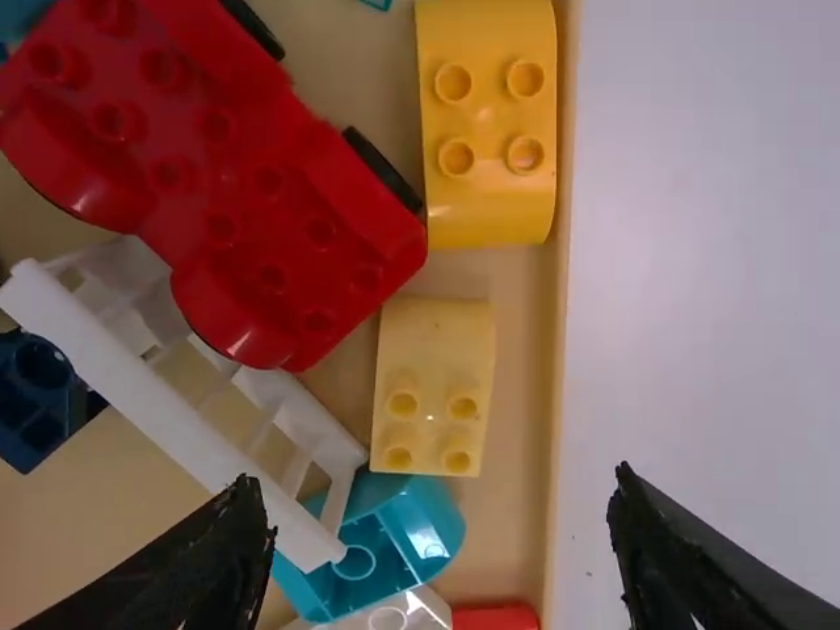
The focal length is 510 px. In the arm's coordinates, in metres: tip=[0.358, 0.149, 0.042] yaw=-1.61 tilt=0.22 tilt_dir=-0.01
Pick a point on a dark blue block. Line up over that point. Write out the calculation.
Dark blue block: at (36, 400)
Spot straight below the gripper: (434, 403)
Gap right in the picture: about -0.097 m
Gap up in the picture: about 0.008 m
Picture right, in the arm's axes = (cos(yaw), sin(yaw)) = (cos(-1.61), sin(-1.61)) = (-0.039, -0.999)
Picture up, in the arm's axes = (-sin(yaw), cos(yaw)) = (0.999, -0.039)
Move = gap right * picture right + gap up * picture up = -0.097 * (-0.039, -0.999) + 0.008 * (0.999, -0.039) = (0.012, 0.097) m
New position = tip + move = (0.358, 0.149) + (0.012, 0.097) = (0.370, 0.246) m
Distance to move = sqrt(0.012^2 + 0.097^2) = 0.098 m
Lined up before the move (within 0.02 m)? 0.098 >= 0.02, so no
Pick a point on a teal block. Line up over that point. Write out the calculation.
Teal block: at (428, 525)
Spot straight below the gripper: (434, 403)
Gap right in the picture: about -0.002 m
Gap up in the picture: about -0.039 m
Picture right, in the arm's axes = (cos(yaw), sin(yaw)) = (cos(-1.61), sin(-1.61)) = (-0.039, -0.999)
Picture up, in the arm's axes = (-sin(yaw), cos(yaw)) = (0.999, -0.039)
Move = gap right * picture right + gap up * picture up = -0.002 * (-0.039, -0.999) + (-0.039) * (0.999, -0.039) = (-0.039, 0.004) m
New position = tip + move = (0.358, 0.149) + (-0.039, 0.004) = (0.319, 0.153) m
Distance to move = sqrt((-0.039)^2 + 0.004^2) = 0.039 m
Lined up before the move (within 0.02 m)? 0.039 >= 0.02, so no
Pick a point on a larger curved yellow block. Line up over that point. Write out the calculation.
Larger curved yellow block: at (487, 121)
Spot straight below the gripper: (434, 403)
Gap right in the picture: about 0.012 m
Gap up in the picture: about 0.073 m
Picture right, in the arm's axes = (cos(yaw), sin(yaw)) = (cos(-1.61), sin(-1.61)) = (-0.039, -0.999)
Picture up, in the arm's axes = (-sin(yaw), cos(yaw)) = (0.999, -0.039)
Move = gap right * picture right + gap up * picture up = 0.012 * (-0.039, -0.999) + 0.073 * (0.999, -0.039) = (0.072, -0.015) m
New position = tip + move = (0.358, 0.149) + (0.072, -0.015) = (0.430, 0.134) m
Distance to move = sqrt(0.072^2 + (-0.015)^2) = 0.074 m
Lined up before the move (within 0.02 m)? 0.074 >= 0.02, so no
